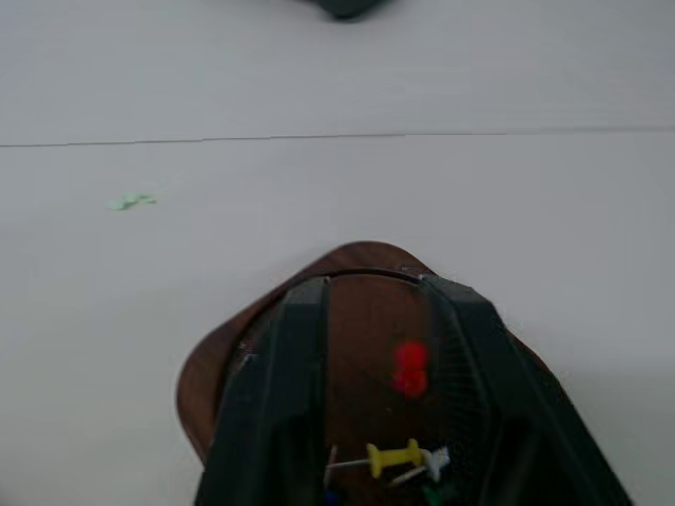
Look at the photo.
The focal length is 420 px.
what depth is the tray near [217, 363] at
12.5 centimeters
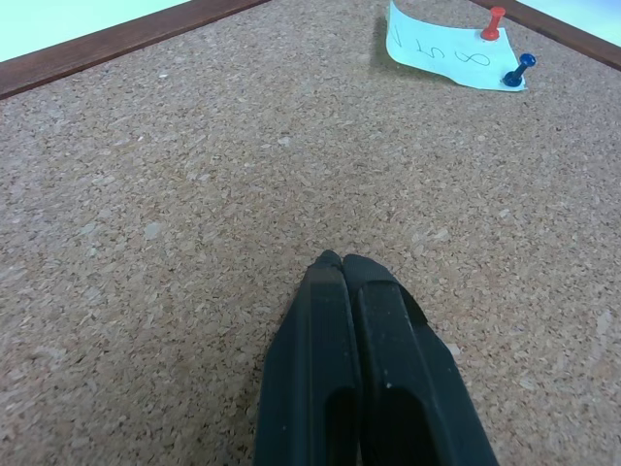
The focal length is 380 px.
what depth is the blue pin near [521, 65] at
15.8 centimeters
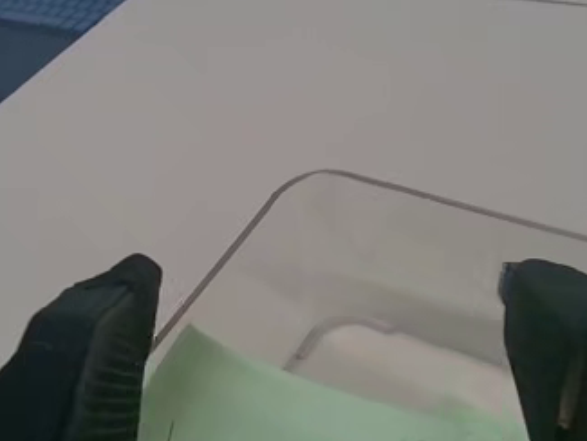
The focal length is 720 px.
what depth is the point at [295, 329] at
23.1 centimeters
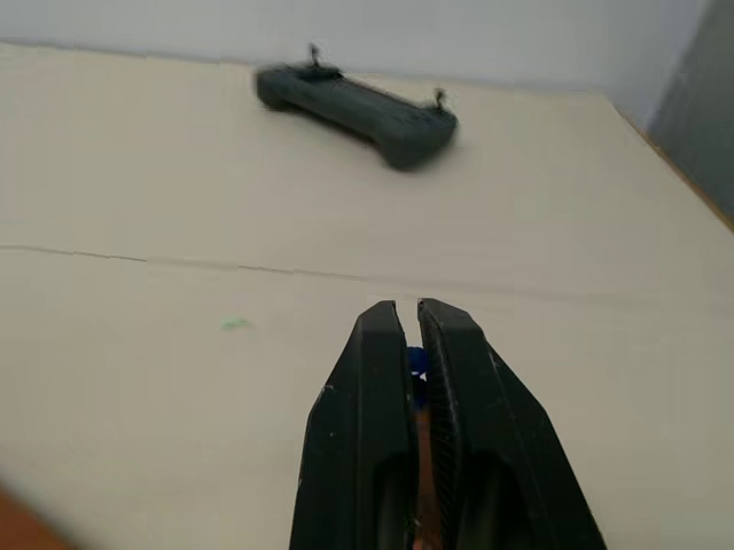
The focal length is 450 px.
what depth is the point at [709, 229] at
36.5 centimeters
